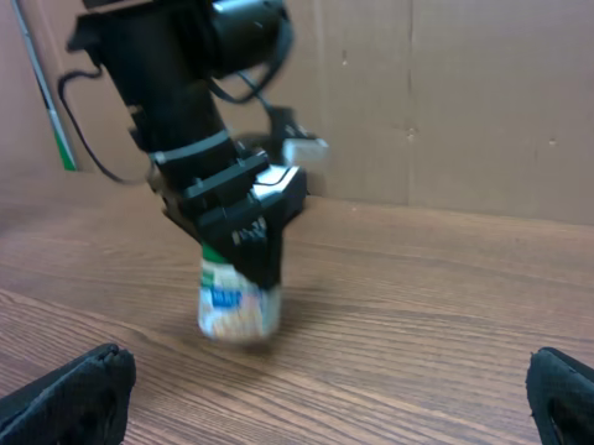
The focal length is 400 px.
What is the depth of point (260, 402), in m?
0.31
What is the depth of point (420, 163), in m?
0.62
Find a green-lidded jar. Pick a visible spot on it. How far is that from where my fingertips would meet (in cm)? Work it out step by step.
Where the fingertips would meet: at (337, 368), depth ≈ 9.5 cm
Green-lidded jar: at (238, 307), depth ≈ 30.7 cm
Forward = object depth - fingertip depth = 30.7 - 9.5 = 21.2 cm
Right of the fingertips ≈ -7.6 cm
Down from the fingertips ≈ 3.1 cm
Total distance = √(forward² + right² + down²) = √(21.2² + (-7.6)² + 3.1²) = 22.7 cm
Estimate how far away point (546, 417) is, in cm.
8.7
